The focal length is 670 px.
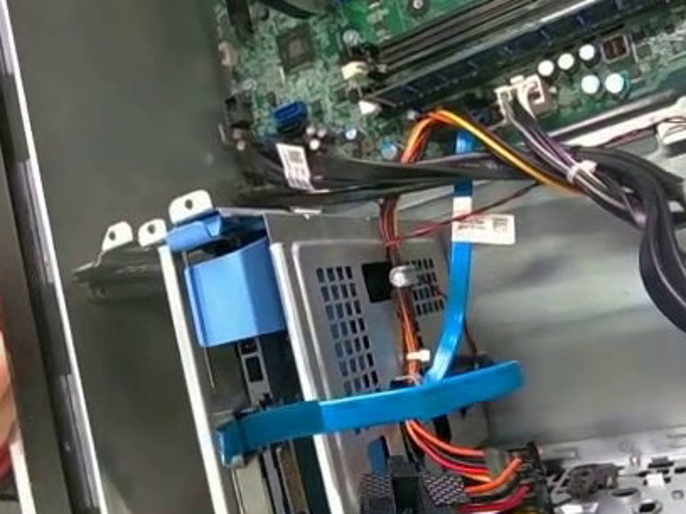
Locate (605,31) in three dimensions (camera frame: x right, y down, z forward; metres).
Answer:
(0.111, -0.095, 0.277)

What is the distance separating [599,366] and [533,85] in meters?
0.131

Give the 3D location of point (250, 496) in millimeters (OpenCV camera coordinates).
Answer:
(-29, 75, 210)

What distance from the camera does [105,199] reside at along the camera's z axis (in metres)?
0.266

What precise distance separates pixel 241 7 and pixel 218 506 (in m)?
0.267

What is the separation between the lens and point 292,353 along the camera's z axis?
213mm

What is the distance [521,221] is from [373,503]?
0.205 m

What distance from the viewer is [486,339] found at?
32.9cm

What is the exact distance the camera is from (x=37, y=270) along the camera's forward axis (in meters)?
0.232

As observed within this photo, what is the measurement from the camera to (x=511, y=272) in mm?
322

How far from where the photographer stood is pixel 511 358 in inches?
12.73

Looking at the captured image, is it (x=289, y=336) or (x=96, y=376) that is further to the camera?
(x=96, y=376)

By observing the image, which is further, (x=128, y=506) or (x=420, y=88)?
(x=420, y=88)

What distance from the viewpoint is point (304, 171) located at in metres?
0.276

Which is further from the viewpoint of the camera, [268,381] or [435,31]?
[435,31]

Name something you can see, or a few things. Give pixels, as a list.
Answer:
- blue data cable (386, 400)

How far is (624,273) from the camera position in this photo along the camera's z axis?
0.296m

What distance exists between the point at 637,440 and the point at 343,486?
0.530 ft
